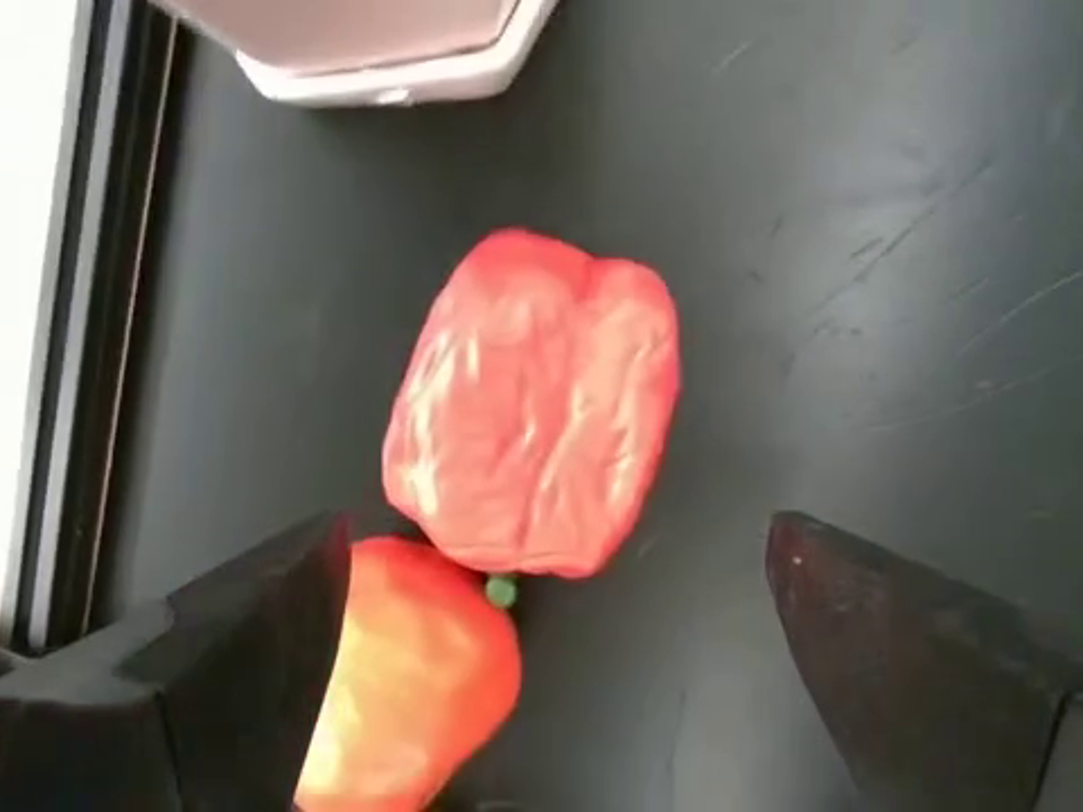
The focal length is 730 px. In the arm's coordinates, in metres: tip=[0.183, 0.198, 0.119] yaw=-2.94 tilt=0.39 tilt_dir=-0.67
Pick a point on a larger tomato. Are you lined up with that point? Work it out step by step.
Larger tomato: pixel (535, 407)
Where the gripper would land: (606, 484)
Gap right in the picture ≈ -0.016 m
Gap up in the picture ≈ 0.018 m
Picture right, in the arm's axes = (cos(yaw), sin(yaw)) = (cos(-2.94), sin(-2.94)) = (-0.980, -0.200)
Picture up, in the arm's axes = (-sin(yaw), cos(yaw)) = (0.200, -0.980)
Move = gap right × picture right + gap up × picture up = -0.016 × (-0.980, -0.200) + 0.018 × (0.200, -0.980) = (0.019, -0.014) m
New position = tip + move = (0.183, 0.198) + (0.019, -0.014) = (0.202, 0.184) m
Length of the move = √(0.019² + (-0.014)²) = 0.024 m
Lined up (within 0.02 m)? 0.024 ≥ 0.02, so no
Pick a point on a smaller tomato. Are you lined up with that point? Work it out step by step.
Smaller tomato: pixel (423, 675)
Where the gripper would land: (606, 484)
Gap right in the picture ≈ -0.043 m
Gap up in the picture ≈ -0.047 m
Picture right, in the arm's axes = (cos(yaw), sin(yaw)) = (cos(-2.94), sin(-2.94)) = (-0.980, -0.200)
Picture up, in the arm's axes = (-sin(yaw), cos(yaw)) = (0.200, -0.980)
Move = gap right × picture right + gap up × picture up = -0.043 × (-0.980, -0.200) + (-0.047) × (0.200, -0.980) = (0.033, 0.055) m
New position = tip + move = (0.183, 0.198) + (0.033, 0.055) = (0.216, 0.253) m
Length of the move = √(0.033² + 0.055²) = 0.064 m
Lined up (within 0.02 m)? 0.064 ≥ 0.02, so no
